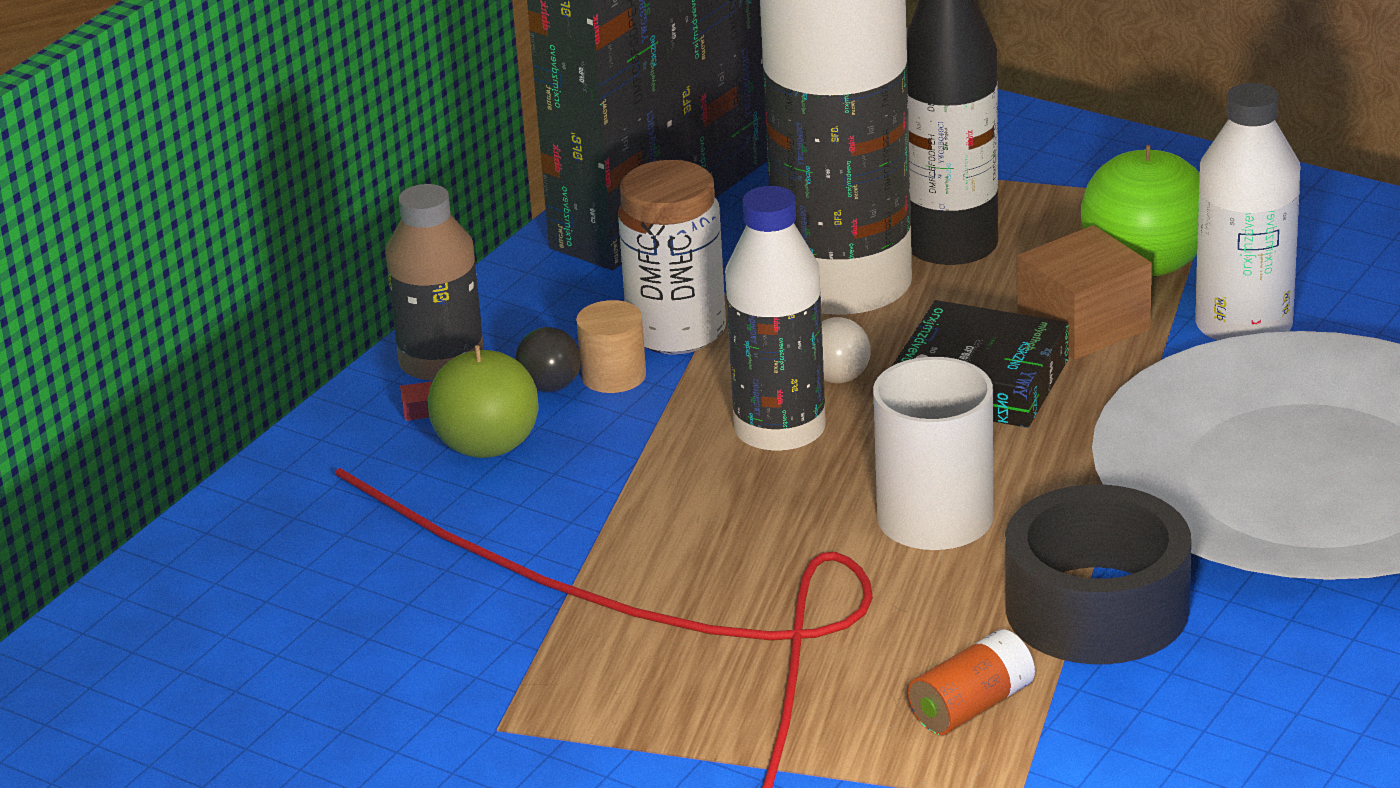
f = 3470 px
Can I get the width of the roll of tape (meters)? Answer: 0.1 meters
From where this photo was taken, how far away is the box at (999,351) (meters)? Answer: 2.1 meters
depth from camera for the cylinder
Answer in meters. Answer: 2.1 meters
